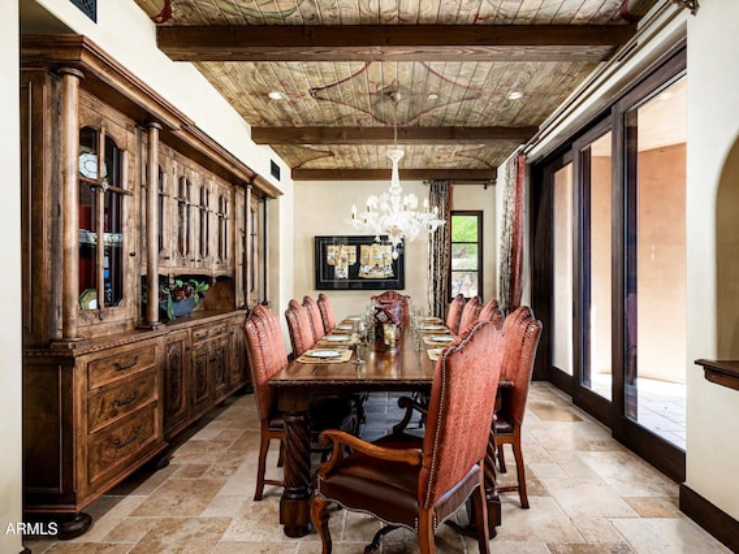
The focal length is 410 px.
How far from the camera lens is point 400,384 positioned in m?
2.05

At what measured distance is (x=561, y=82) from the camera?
140 inches

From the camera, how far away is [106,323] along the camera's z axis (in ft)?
7.95

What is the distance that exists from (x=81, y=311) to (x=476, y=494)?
7.10ft

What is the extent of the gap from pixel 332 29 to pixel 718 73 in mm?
2198

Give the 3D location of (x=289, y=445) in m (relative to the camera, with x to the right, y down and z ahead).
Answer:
(-0.40, 0.85, 2.10)

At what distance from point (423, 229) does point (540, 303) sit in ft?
7.18

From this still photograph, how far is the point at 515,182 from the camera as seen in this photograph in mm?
5105

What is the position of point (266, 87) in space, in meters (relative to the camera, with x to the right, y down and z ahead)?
(-0.92, -1.69, 3.73)

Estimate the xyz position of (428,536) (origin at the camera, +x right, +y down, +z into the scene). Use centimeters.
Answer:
(21, 90, 144)

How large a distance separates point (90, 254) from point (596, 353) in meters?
4.26

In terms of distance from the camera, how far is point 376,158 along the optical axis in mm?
5890

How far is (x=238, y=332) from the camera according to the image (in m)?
4.44

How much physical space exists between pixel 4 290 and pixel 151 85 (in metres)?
1.64

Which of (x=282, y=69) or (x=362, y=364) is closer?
(x=362, y=364)

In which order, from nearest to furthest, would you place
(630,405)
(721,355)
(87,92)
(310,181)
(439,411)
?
(439,411)
(721,355)
(87,92)
(630,405)
(310,181)

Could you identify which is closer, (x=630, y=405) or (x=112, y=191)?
(x=112, y=191)

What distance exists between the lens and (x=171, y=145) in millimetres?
3295

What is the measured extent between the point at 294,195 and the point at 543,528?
18.7 ft

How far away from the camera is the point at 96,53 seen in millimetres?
2075

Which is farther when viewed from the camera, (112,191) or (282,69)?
(282,69)

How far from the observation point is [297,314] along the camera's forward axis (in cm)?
312

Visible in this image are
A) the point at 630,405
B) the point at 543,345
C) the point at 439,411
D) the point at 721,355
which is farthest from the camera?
the point at 543,345
